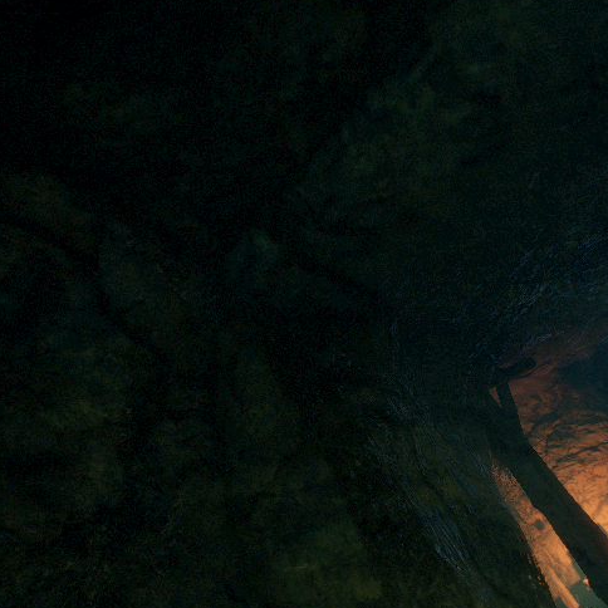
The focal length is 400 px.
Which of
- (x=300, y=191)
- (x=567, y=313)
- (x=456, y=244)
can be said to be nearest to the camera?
(x=300, y=191)

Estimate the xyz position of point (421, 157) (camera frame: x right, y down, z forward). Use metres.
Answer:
(1.10, -1.34, 3.69)

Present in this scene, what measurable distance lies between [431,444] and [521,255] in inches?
109

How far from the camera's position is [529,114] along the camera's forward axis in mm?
3659

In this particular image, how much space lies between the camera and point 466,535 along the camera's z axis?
12.8 ft

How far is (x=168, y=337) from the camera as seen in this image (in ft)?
11.8

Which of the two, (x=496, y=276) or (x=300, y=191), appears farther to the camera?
(x=496, y=276)

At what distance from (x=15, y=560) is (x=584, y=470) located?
11357 millimetres

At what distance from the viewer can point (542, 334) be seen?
7.40 m

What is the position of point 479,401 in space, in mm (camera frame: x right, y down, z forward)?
(2938, 1620, 6393)

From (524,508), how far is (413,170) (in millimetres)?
10016

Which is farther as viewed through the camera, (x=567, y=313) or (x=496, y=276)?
(x=567, y=313)

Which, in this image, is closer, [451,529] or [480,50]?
[480,50]

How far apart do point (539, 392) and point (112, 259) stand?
10681mm

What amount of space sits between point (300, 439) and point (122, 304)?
5.86 ft

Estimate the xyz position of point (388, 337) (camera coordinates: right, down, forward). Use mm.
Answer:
(1032, 400, 4715)

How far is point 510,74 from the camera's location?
3.41 metres

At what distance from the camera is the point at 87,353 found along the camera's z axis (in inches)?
122

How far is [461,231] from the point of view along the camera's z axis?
443 centimetres

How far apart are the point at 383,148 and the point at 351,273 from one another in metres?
1.22

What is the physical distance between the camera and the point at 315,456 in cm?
313

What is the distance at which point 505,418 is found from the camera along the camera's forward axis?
6492 mm

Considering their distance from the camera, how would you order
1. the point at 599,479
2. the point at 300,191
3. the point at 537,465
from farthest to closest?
1. the point at 599,479
2. the point at 537,465
3. the point at 300,191
